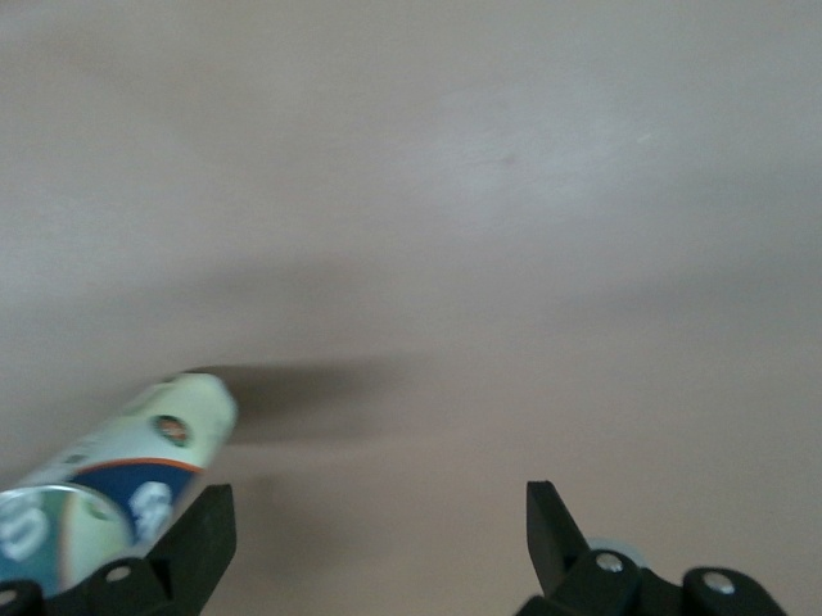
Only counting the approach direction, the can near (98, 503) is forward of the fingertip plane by 3.4 inches.
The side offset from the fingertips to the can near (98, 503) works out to 6.0 inches to the left.
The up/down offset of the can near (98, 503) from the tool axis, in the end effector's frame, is 2.0 inches down.
